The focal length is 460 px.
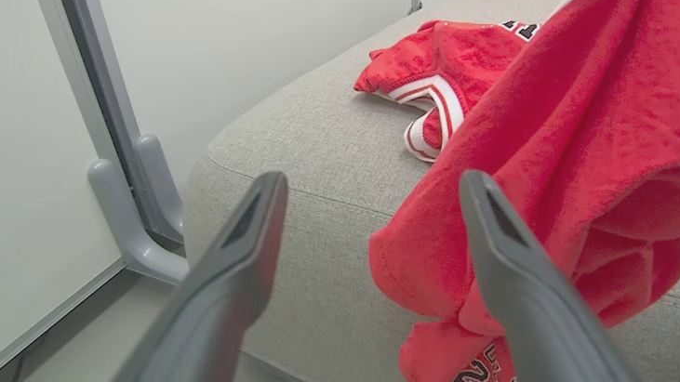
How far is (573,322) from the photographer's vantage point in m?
0.07

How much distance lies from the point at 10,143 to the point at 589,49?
2.079ft

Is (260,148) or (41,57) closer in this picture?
(260,148)

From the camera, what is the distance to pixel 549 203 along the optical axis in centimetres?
15.9

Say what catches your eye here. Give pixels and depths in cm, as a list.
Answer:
- hanging shorts [610,138]: 14.0 cm

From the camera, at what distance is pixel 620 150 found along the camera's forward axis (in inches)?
5.37

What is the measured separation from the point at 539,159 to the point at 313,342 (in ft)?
1.10

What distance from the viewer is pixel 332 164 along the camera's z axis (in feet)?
1.30

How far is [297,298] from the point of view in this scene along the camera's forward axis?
16.42 inches

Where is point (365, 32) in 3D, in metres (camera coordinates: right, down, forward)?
(0.072, -0.434, 1.218)

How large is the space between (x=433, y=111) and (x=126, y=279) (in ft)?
2.21

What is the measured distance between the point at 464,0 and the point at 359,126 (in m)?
0.51

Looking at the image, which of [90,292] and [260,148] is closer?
[260,148]

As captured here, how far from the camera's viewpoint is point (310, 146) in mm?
421

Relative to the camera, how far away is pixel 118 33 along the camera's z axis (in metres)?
0.65

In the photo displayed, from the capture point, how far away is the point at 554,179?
0.516 feet

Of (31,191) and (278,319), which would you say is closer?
(278,319)

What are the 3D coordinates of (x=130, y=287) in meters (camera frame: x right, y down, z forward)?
(-0.344, 0.160, 0.808)
